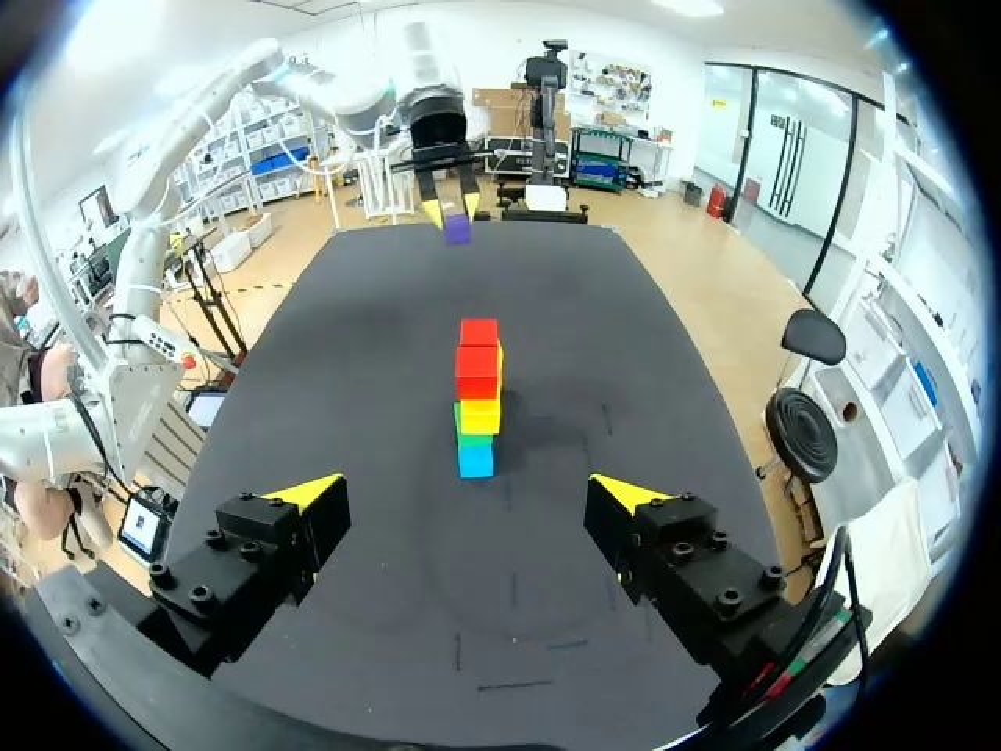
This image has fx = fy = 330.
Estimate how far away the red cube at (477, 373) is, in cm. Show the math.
Physical span ≈ 3.9 cm
Edge pixels: (477, 346), (477, 398)
Span in the image = 398 − 346 = 52 px
Depth = focal length × physical span ÷ span in the image = 330 × 3.9 ÷ 52 = 24.8 cm
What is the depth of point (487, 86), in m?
2.981
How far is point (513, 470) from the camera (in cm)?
30.5
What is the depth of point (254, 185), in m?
3.157
